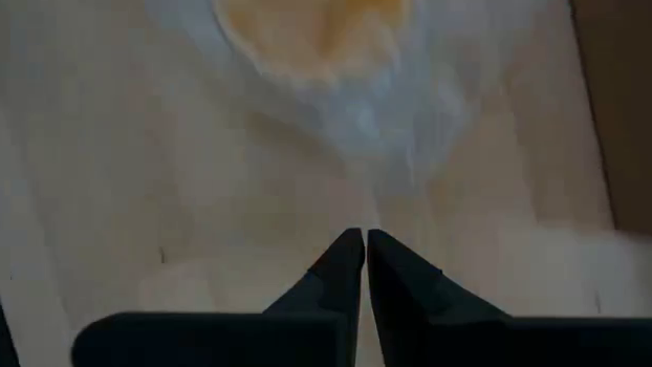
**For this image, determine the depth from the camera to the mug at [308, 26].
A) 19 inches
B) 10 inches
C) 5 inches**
B

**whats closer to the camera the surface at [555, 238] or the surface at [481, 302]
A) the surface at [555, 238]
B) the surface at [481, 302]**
B

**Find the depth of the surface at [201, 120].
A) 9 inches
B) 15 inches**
A

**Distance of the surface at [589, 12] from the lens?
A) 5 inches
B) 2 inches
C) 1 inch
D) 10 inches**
D

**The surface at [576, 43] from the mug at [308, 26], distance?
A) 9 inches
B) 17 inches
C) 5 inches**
A

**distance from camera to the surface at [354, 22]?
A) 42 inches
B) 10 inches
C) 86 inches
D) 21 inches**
B

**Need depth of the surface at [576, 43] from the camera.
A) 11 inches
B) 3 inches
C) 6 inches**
A

